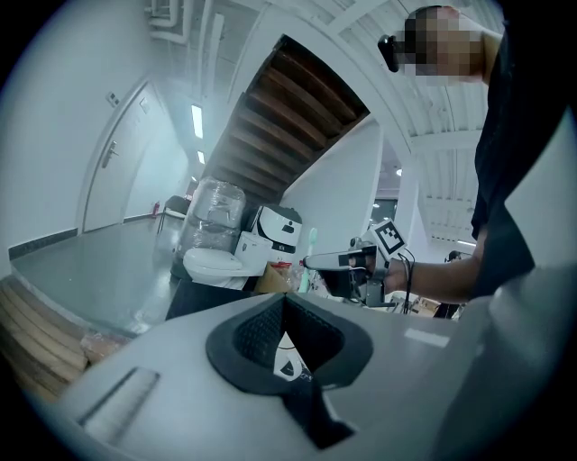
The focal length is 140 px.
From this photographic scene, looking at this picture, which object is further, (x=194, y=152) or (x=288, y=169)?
(x=194, y=152)

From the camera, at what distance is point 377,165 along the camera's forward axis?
1.208 meters

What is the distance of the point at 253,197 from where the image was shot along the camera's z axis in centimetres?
256.2

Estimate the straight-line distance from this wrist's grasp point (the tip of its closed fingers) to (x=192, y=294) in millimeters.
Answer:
386

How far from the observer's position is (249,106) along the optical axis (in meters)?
1.304

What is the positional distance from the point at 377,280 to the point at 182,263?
1.489 m

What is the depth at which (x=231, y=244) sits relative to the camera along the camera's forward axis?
1366mm

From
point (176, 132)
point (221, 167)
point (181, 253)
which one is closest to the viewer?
point (181, 253)

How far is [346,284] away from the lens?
0.791ft

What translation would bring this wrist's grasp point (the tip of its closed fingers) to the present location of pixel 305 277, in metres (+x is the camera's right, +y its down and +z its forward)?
(0.024, 0.034, 0.126)

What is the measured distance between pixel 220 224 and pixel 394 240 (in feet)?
4.556

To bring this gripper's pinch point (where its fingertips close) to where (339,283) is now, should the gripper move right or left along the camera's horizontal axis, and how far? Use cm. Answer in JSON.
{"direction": "right", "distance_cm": 9.5}

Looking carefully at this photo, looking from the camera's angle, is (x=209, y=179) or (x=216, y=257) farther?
(x=209, y=179)

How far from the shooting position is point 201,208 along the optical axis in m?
1.194

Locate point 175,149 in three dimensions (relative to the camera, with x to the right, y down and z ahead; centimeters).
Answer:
(-290.8, -209.3, 263.0)

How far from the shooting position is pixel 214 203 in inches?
49.18

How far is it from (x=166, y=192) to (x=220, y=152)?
2.786m

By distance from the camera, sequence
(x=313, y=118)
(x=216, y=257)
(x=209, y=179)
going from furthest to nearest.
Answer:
(x=313, y=118) → (x=209, y=179) → (x=216, y=257)

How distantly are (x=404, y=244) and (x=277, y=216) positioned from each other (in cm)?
140.4

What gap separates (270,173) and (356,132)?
1.413 m

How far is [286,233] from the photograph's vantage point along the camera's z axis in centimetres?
159.3

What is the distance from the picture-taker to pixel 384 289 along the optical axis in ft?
0.699

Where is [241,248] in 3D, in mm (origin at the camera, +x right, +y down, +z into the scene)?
(-436, 178, 1240)

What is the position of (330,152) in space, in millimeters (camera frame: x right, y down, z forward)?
(660, -1179, 1874)

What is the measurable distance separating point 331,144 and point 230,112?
177.0 cm

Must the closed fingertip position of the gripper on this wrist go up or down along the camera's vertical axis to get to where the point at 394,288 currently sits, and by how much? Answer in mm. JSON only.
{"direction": "down", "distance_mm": 61}
